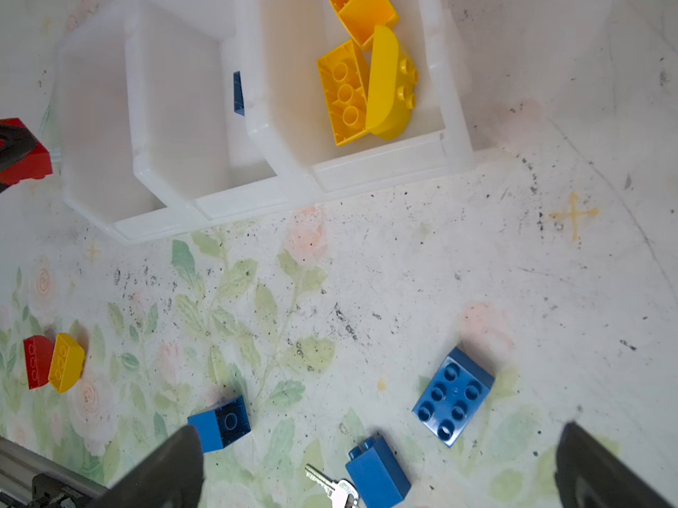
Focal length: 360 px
Question: The studded blue lego at pixel (450, 401), length end to end? Answer in centimetres. Leave out the unit.
Answer: 5.1

Question: Can you tell how far the studded blue lego at pixel (450, 401) is from the camera? Answer in centimetres. Leave out the unit.
Answer: 23.0

